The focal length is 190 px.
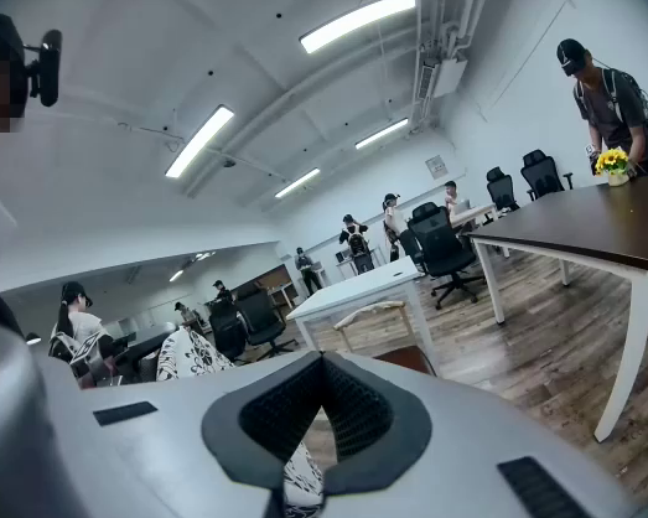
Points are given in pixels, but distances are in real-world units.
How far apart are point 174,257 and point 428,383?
405.6 cm

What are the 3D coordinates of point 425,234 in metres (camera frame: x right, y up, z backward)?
(1.087, 0.260, -1.859)

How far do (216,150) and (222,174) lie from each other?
749 mm

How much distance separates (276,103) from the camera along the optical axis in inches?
91.59

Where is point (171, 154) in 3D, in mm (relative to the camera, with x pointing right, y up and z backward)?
(-2417, 1668, -2260)

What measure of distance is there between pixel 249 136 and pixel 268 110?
0.59 metres

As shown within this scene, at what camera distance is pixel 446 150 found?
3.55m

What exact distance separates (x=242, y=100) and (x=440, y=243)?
10.534 feet

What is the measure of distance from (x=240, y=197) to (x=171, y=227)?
1936 mm

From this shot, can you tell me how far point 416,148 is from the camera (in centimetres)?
379.7

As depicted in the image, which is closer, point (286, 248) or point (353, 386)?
point (353, 386)

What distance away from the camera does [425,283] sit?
224.7 cm

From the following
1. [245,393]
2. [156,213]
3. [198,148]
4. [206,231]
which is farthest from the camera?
[206,231]

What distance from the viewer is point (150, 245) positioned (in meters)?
2.60

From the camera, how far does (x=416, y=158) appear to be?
3.86 meters

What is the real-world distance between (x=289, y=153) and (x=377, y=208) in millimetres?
2436

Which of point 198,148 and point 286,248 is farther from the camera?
point 286,248

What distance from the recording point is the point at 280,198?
5.26m

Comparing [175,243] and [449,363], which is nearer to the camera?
[449,363]

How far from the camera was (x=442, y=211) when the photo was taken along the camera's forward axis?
1.78m

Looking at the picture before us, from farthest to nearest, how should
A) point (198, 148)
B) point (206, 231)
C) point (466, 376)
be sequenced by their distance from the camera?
point (206, 231) > point (198, 148) > point (466, 376)

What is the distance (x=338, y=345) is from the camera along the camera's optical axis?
2.00 m

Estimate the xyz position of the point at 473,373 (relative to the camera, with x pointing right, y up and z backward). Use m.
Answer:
(0.825, -0.630, -0.773)
